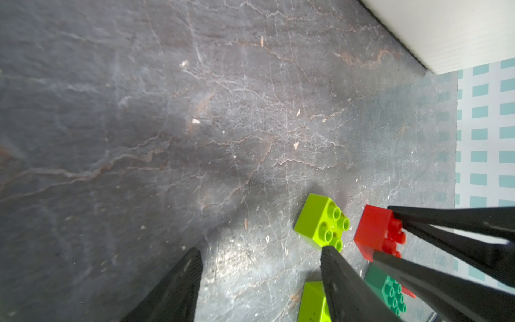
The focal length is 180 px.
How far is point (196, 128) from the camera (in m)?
0.097
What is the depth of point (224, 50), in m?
0.106
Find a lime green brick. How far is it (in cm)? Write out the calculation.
Location: (322, 223)
Edge pixels: (300, 213), (342, 232)
Apparent size = sqrt((342 - 300)^2 + (232 - 213)^2) = 46 px
Actual size ≈ 3.6 cm
Distance = focal length * actual size / apparent size = 180 * 3.6 / 46 = 14.1 cm
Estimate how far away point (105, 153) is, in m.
0.076
